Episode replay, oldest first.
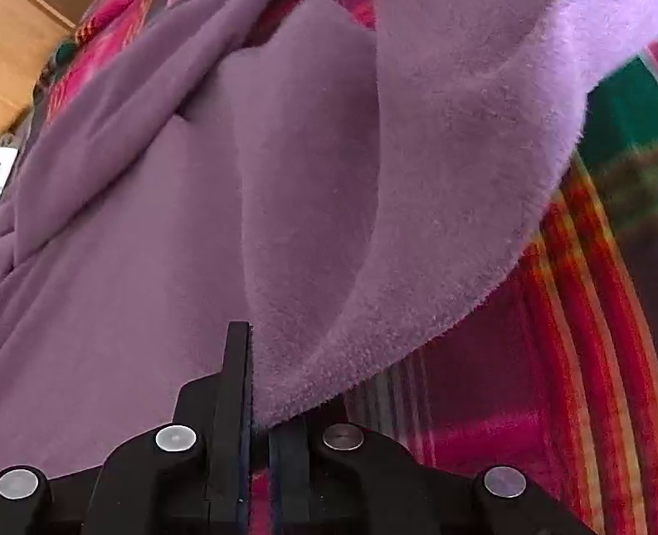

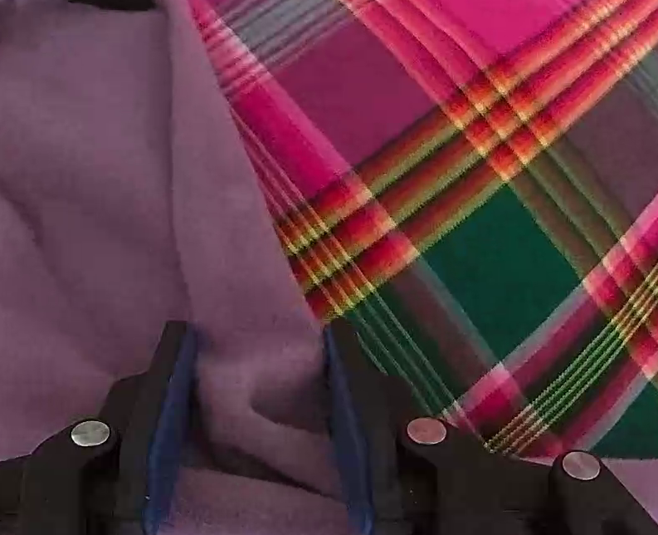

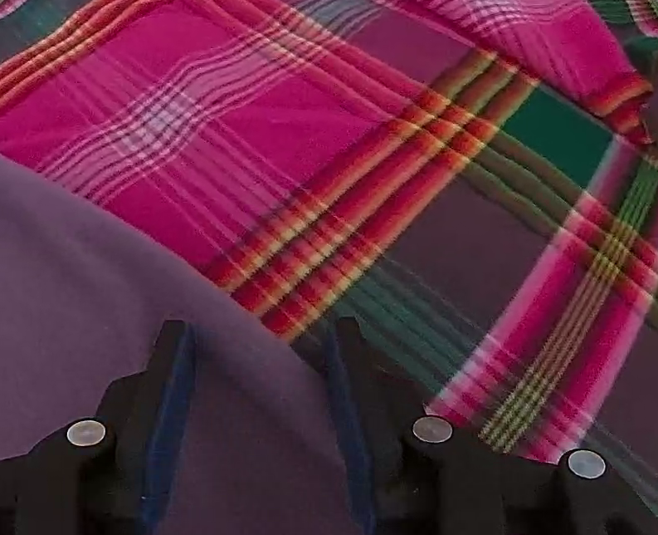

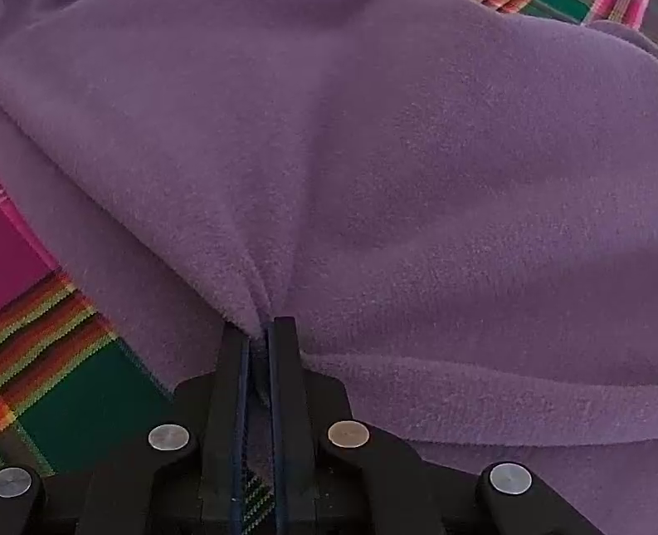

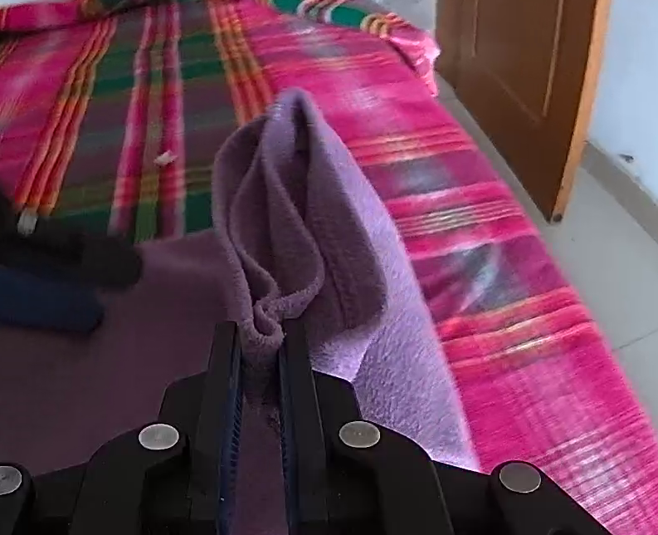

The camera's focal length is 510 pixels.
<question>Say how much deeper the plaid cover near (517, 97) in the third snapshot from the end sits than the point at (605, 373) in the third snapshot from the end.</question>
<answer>0.049 m</answer>
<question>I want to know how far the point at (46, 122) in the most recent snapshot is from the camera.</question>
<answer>0.328 m</answer>
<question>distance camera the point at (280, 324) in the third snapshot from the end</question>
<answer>0.132 m</answer>
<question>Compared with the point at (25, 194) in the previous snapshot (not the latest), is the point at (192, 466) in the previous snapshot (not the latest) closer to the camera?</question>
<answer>yes</answer>
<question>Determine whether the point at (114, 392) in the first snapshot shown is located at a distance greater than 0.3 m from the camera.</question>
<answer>no</answer>
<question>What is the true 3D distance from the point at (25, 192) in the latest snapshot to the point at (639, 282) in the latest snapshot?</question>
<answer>1.290 m</answer>
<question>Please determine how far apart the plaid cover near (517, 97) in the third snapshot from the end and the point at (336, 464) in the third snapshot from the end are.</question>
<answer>0.143 m</answer>
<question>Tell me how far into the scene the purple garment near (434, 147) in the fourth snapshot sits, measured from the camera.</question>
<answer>0.150 m</answer>
